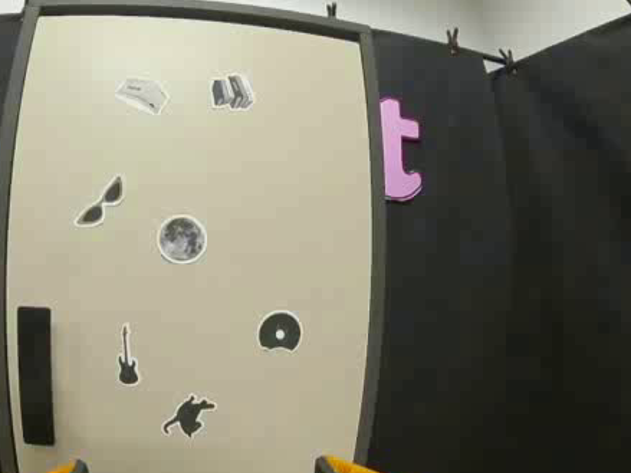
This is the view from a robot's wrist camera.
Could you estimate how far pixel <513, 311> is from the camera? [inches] It's roughly 47.5 inches from the lens.
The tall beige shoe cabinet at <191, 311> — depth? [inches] Approximately 15.9 inches.
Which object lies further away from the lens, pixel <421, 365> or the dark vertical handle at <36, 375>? Farther: pixel <421, 365>
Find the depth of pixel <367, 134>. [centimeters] Depth: 49.0 centimeters.
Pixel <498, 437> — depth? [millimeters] It's about 1130 millimeters away.
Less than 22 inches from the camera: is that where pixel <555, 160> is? No
